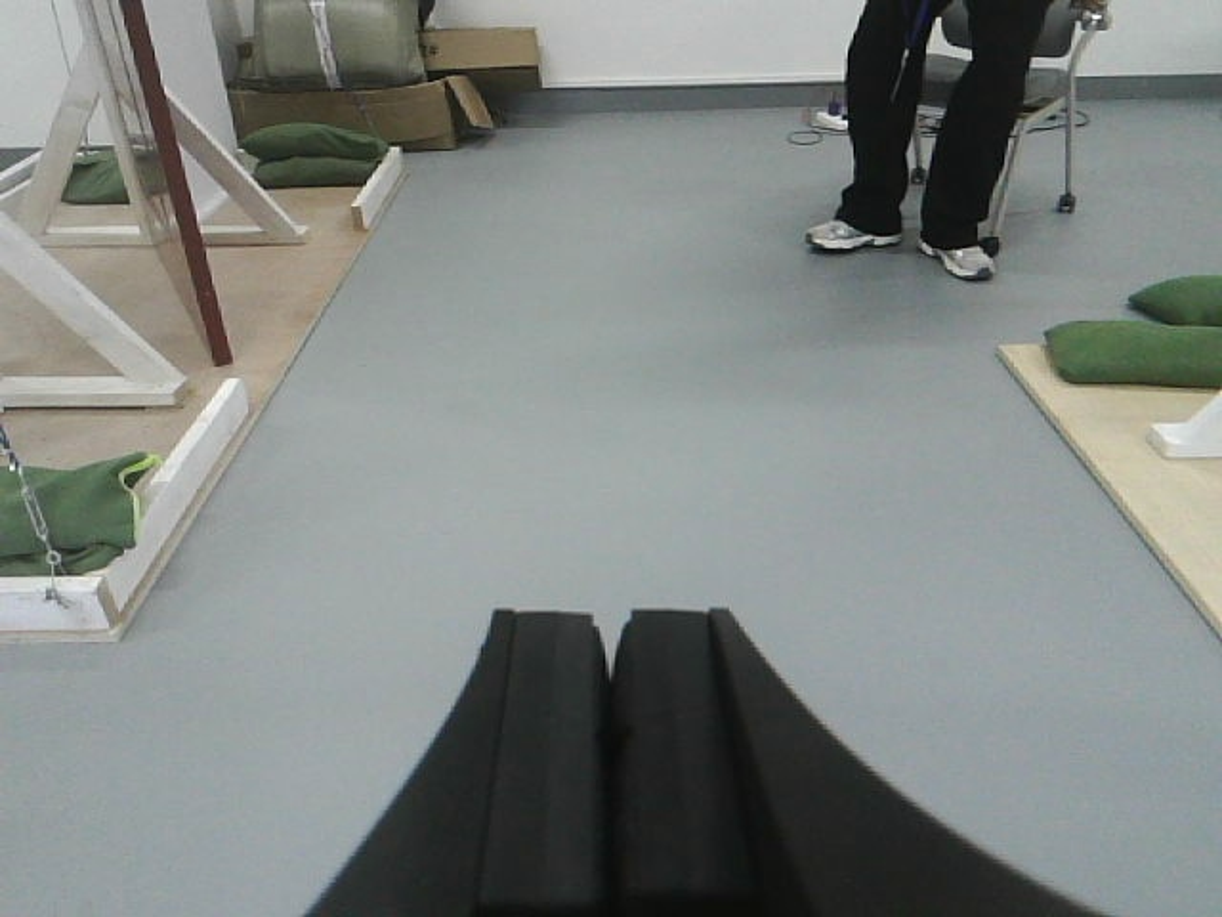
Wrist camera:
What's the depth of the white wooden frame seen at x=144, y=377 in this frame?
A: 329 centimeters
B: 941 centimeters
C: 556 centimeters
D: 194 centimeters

D

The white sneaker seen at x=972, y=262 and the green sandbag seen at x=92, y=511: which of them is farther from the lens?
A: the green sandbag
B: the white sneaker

B

